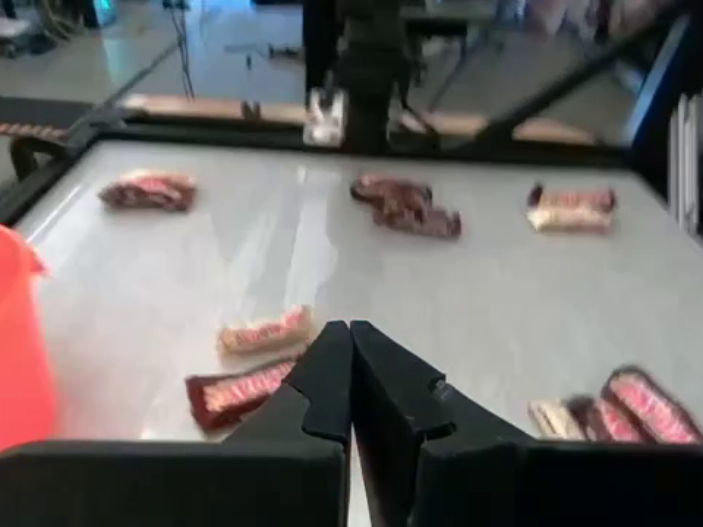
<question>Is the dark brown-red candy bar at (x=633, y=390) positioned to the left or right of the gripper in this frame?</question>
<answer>Pretty sure it's right.</answer>
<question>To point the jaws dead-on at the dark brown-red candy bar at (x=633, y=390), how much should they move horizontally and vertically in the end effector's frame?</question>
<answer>Go 22.6 centimeters to the right and 14.4 centimeters down.</answer>
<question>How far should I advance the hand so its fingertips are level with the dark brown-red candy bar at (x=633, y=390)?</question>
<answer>Roughly 19.5 centimeters ahead of the tips.</answer>
